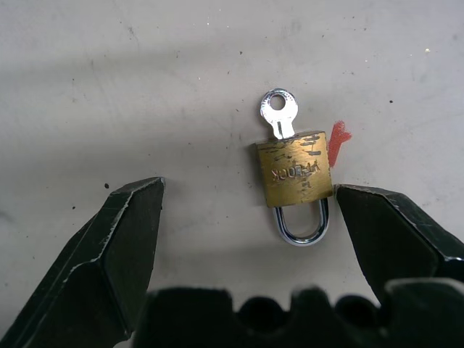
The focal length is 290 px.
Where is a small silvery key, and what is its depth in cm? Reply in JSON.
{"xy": [279, 113], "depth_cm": 10.3}
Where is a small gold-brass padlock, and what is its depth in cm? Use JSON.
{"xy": [295, 169], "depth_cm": 9.7}
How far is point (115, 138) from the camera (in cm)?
10.8
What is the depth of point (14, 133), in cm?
10.7
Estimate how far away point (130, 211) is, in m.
0.073
